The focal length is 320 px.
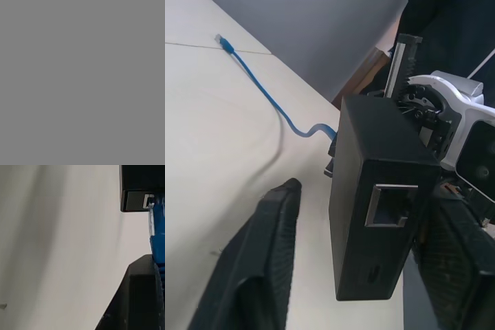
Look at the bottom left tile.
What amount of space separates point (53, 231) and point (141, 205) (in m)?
0.120

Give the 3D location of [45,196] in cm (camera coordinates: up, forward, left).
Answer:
(3.3, 21.3, 2.3)

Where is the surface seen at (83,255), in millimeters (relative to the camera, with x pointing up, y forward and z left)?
(-6, 233, -2)

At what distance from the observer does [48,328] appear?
196 mm

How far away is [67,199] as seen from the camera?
229 millimetres

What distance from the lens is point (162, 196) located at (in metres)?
0.092

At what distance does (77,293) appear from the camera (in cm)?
22.1

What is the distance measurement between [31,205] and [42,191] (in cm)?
1.5

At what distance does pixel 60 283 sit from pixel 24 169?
0.245 ft

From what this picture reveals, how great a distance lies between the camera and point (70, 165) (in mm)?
236

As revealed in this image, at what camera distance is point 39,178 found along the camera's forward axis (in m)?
0.210

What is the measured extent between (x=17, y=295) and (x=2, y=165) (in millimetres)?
74

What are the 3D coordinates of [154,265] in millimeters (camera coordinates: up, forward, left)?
(-5, 85, -19)

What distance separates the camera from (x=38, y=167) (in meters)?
0.211

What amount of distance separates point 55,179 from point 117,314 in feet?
0.542

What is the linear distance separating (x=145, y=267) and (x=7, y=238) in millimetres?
115

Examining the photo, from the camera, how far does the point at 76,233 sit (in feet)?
0.755

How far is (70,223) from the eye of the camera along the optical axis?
228 millimetres
